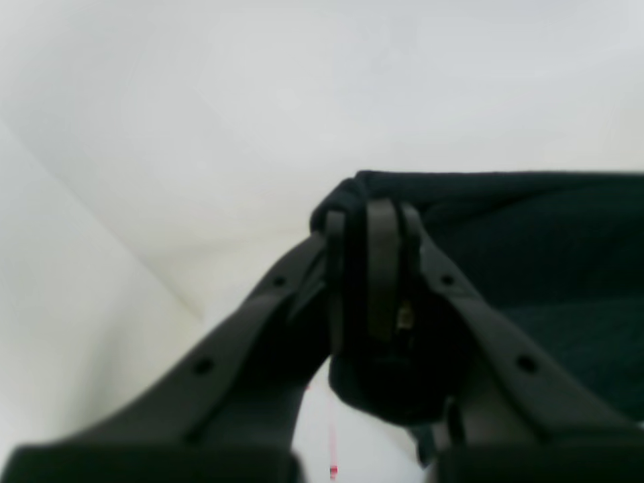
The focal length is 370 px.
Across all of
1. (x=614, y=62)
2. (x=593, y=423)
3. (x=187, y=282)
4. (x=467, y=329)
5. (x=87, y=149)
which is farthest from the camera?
(x=187, y=282)

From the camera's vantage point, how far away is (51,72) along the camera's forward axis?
53.0cm

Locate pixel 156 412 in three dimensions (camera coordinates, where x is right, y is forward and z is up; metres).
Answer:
(-0.024, 0.057, -0.026)

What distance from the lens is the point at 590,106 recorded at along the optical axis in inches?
19.34

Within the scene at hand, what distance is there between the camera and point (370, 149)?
0.576m

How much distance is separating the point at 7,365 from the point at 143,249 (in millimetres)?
279

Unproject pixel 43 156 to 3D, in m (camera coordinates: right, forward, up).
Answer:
(-0.432, 0.628, 0.133)

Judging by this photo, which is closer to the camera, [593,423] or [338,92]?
[593,423]

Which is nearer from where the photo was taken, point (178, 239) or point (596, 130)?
point (596, 130)

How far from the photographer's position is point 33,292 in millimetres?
612

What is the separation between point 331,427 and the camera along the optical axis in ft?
1.649

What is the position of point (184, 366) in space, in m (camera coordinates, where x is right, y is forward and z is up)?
(-0.023, 0.066, -0.022)

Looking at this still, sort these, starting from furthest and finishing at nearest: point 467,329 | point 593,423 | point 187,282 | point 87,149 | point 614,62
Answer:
point 187,282
point 87,149
point 614,62
point 467,329
point 593,423

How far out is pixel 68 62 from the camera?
52.0cm

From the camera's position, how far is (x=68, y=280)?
0.663 m

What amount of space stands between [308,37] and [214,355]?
0.489 m

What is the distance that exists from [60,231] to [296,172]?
15.88 inches

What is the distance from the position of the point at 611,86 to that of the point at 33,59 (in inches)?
30.73

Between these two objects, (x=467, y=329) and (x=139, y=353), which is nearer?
(x=467, y=329)

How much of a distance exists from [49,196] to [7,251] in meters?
0.109

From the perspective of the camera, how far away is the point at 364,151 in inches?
22.77

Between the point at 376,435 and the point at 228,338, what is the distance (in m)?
0.480

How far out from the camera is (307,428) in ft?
1.679
